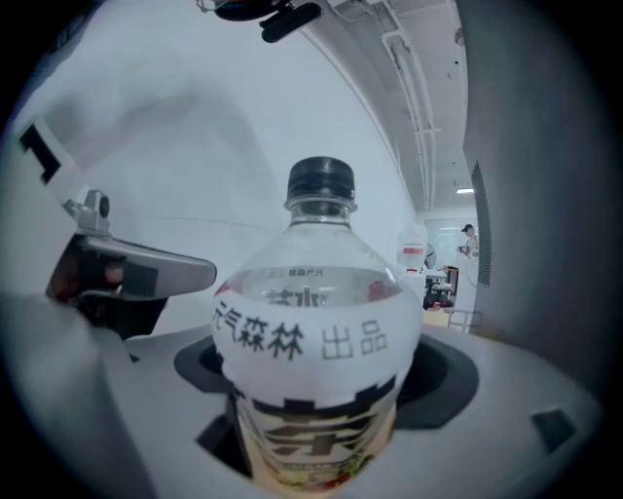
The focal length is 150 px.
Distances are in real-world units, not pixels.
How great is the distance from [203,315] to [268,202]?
0.260 meters

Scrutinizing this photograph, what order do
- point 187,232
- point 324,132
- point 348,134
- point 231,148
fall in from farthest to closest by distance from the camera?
point 348,134 > point 324,132 > point 231,148 > point 187,232

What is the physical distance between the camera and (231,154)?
0.801 ft

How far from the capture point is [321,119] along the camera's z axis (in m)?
0.474

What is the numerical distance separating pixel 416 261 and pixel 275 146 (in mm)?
1502

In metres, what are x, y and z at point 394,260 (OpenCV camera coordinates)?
(0.766, 0.127, 1.310)

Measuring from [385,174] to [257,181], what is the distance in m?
1.279

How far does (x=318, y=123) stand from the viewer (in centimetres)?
45.9

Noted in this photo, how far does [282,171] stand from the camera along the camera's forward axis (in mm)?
345

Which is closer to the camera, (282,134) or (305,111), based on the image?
(282,134)

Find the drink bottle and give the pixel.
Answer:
(322,332)

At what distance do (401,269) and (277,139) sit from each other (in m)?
1.504

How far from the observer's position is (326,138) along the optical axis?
494 mm

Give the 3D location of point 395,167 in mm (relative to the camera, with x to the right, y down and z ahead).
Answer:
(1046, -1042, 1630)

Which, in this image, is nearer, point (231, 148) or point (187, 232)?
point (187, 232)

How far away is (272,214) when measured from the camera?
322mm

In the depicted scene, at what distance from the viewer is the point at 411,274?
50.07 inches

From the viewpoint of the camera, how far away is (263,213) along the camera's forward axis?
306 millimetres
